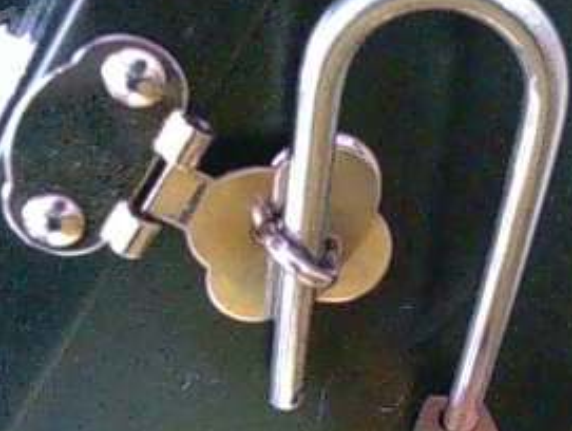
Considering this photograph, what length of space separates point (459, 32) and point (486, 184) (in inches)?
0.69

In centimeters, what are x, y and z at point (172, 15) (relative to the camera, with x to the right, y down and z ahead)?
(-1.0, -1.9, 8.3)

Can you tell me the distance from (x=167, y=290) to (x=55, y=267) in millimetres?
12

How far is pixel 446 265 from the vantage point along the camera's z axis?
0.09 meters

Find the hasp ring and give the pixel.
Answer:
(294, 248)

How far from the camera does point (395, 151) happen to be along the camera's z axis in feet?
0.29

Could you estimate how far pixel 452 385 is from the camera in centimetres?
9.6

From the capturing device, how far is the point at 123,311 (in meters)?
0.10

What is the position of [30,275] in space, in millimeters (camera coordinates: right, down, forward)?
(-27, 7, 93)

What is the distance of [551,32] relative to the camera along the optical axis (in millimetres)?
72

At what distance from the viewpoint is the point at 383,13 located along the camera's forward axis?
0.07 meters

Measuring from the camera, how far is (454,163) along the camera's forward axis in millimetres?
89

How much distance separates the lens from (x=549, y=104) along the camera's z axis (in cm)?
7.5

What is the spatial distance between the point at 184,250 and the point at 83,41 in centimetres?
2.3

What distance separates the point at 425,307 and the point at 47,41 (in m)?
0.05
